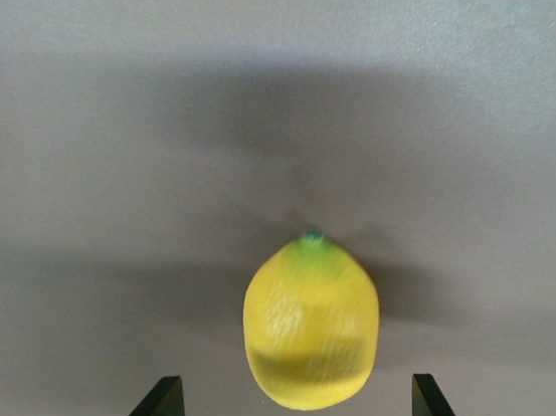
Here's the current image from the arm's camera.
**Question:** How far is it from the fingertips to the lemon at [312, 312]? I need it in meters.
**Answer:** ~0.035 m

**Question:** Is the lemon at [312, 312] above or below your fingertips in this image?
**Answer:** above

